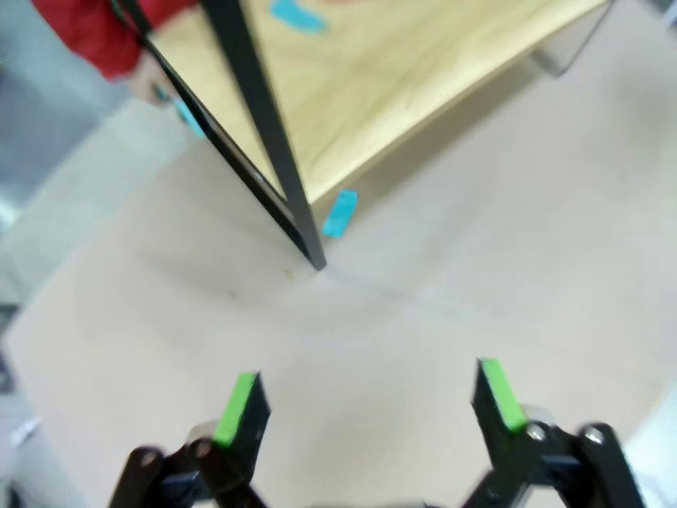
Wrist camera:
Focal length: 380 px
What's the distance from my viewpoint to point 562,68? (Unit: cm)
41.4 cm

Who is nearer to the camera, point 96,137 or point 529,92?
point 529,92

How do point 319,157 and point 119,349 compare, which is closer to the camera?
point 319,157

